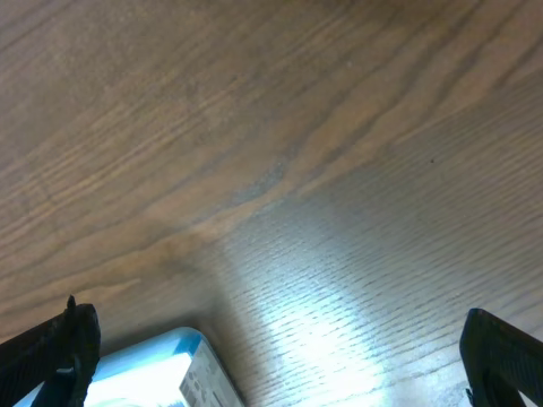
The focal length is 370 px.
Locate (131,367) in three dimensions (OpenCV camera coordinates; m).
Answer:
(-0.106, 0.125, 0.281)

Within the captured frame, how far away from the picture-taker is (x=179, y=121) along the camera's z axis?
0.261m

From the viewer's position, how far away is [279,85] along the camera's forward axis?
24.6 cm

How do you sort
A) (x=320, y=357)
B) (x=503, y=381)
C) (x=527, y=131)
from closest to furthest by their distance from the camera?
1. (x=503, y=381)
2. (x=527, y=131)
3. (x=320, y=357)

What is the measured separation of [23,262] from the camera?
30.5cm

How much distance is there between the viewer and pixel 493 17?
218 millimetres

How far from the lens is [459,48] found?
0.735 ft

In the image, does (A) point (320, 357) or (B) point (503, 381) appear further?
(A) point (320, 357)

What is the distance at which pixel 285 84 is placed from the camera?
0.804 ft

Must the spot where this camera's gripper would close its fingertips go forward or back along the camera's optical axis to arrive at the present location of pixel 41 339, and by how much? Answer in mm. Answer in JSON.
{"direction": "back", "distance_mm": 20}

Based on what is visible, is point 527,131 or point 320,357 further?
point 320,357

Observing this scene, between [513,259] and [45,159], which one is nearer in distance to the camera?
[513,259]

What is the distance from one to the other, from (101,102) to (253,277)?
0.170m

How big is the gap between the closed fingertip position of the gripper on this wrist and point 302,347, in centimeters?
20.5

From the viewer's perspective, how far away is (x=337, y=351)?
0.915 feet

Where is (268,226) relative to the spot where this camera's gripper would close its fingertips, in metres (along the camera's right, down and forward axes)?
(-0.004, -0.018, 0.172)

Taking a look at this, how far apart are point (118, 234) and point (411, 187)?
220 mm

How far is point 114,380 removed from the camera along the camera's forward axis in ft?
0.926

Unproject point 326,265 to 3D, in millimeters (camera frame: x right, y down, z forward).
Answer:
(40, 45, 266)

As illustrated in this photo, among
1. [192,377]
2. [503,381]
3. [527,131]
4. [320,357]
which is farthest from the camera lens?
[320,357]

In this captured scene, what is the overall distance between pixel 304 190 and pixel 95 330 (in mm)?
181

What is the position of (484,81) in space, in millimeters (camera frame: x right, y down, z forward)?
(134, -76, 226)

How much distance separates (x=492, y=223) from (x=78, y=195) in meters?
0.301

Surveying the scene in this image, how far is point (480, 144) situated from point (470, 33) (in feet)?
0.226

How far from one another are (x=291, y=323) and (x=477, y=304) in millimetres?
135

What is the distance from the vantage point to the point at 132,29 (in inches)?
9.94

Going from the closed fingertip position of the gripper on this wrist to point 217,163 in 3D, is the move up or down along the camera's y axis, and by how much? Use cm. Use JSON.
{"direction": "up", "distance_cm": 6.3}
